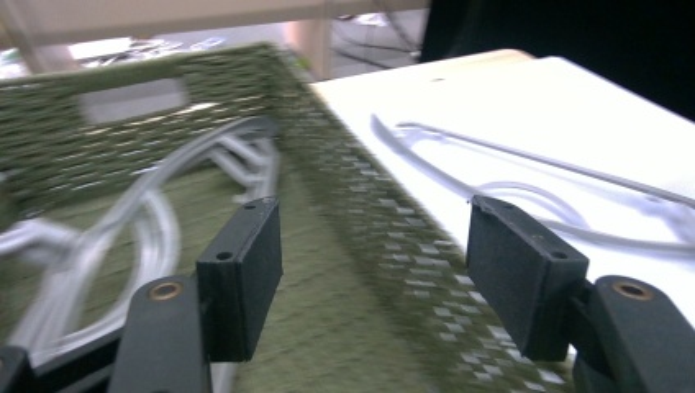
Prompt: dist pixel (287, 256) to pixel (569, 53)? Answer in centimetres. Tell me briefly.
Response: Straight line: 119.7 cm.

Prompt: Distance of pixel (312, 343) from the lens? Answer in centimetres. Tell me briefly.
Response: Pixel (312, 343) sits about 25.1 cm away.

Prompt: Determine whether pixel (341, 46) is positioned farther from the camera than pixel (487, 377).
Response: yes

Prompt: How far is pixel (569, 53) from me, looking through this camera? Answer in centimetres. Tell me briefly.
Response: Somewhere near 109.5 cm.

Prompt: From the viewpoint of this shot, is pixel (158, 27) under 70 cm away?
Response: no

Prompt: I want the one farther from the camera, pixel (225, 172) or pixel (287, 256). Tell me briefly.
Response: I think pixel (225, 172).

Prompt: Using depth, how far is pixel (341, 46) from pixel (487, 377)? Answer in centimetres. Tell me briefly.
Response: Around 216.5 cm, point to point.

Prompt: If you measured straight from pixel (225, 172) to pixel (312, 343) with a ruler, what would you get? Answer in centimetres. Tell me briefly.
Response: About 20.3 cm apart.

